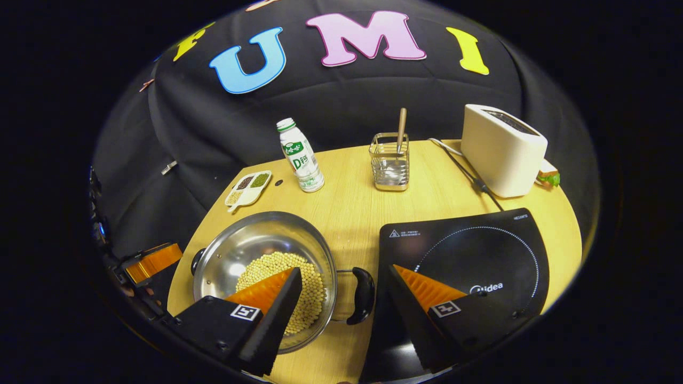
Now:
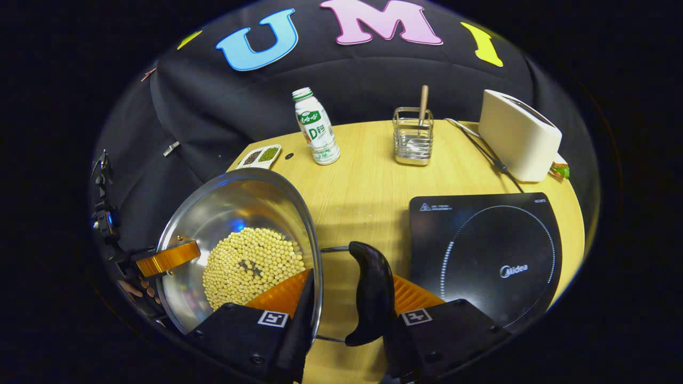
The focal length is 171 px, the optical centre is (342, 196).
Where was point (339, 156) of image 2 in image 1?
[323, 184]
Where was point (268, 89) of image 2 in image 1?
[259, 114]
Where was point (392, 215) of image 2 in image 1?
[369, 240]
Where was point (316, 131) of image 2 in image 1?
[299, 161]
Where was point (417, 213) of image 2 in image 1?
[386, 240]
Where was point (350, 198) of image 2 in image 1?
[331, 224]
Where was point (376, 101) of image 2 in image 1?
[361, 124]
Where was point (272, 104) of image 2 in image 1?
[264, 129]
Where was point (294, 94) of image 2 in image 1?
[279, 125]
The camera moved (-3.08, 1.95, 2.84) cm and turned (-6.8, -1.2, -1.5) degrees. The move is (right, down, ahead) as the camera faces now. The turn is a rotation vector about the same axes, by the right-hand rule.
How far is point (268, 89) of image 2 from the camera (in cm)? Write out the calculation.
Match in image 1: (259, 114)
Lens distortion: too large to triangulate
Depth: about 49.0 cm
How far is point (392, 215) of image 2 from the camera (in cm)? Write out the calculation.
Match in image 1: (369, 240)
Lens distortion: too large to triangulate
Depth: about 26.9 cm
